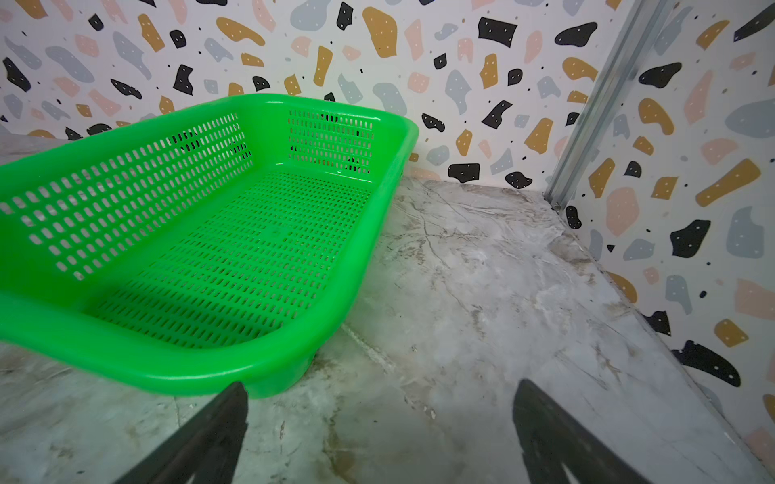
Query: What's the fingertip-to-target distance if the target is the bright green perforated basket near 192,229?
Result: 30.6 cm
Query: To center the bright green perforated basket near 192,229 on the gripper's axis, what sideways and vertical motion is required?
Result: 21.6 cm to the left, then 3.8 cm down
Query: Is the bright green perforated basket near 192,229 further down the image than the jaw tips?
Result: no
